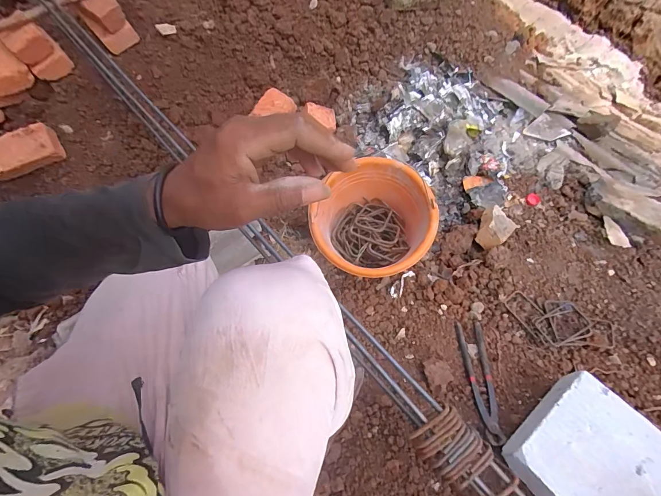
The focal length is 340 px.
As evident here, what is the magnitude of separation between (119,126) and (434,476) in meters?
0.983

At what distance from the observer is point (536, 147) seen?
0.932 metres

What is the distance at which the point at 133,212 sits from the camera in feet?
0.845

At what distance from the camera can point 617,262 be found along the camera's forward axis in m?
0.749

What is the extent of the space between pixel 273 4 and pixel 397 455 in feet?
3.548

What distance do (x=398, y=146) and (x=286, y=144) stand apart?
690 millimetres

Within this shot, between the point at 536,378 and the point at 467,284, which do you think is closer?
the point at 536,378

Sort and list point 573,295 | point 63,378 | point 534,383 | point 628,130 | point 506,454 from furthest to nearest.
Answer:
point 628,130
point 573,295
point 534,383
point 506,454
point 63,378

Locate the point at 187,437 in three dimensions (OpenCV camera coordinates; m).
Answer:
(-0.102, 0.135, 0.242)

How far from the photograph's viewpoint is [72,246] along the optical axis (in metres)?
0.289

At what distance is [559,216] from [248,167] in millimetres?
871

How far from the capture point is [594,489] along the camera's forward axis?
47.2 centimetres

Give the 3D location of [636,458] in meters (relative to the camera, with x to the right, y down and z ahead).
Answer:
(0.447, 0.308, 0.494)

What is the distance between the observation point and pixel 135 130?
2.637 ft

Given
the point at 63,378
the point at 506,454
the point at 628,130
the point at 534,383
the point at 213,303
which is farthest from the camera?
the point at 628,130

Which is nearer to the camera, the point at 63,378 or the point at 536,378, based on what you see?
the point at 63,378

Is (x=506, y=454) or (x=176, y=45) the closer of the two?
(x=506, y=454)

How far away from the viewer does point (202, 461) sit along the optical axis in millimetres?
237

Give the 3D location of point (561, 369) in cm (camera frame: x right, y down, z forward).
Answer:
(44.7, 23.5, 65.4)

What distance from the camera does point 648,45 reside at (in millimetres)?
1188

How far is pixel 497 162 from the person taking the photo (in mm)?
880

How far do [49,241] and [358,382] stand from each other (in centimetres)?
55.2

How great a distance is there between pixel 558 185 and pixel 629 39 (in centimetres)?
82.7
